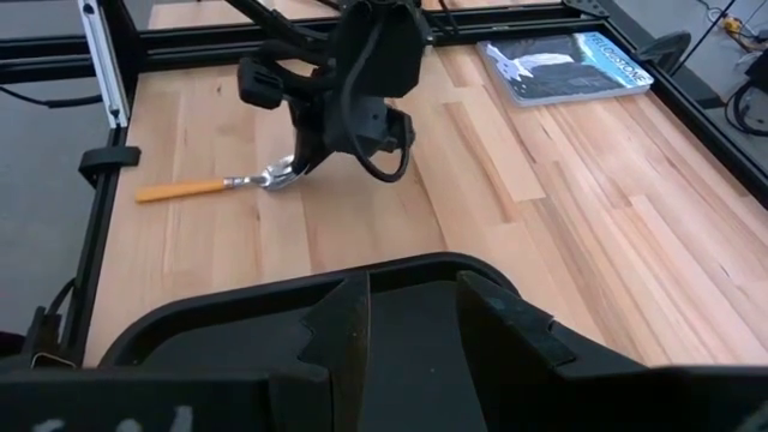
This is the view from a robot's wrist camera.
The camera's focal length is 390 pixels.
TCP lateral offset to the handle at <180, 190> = 0.230 m left
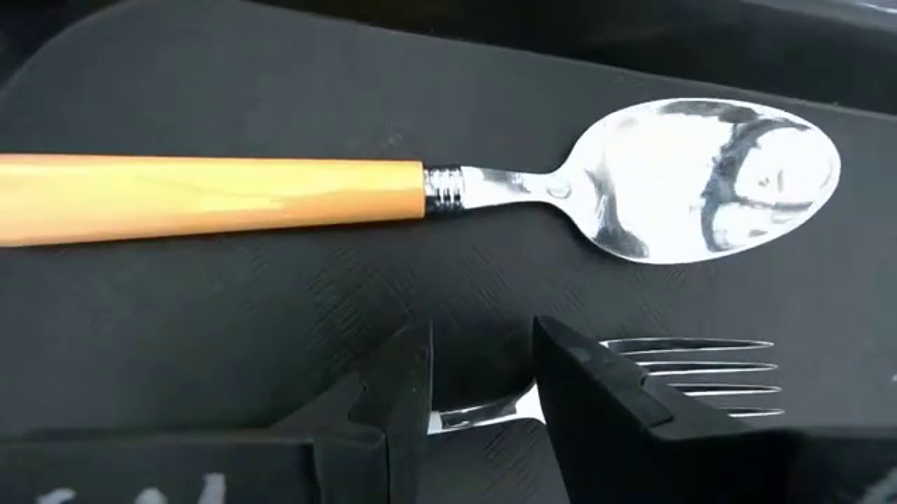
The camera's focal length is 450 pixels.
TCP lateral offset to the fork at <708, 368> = 0.060 m right
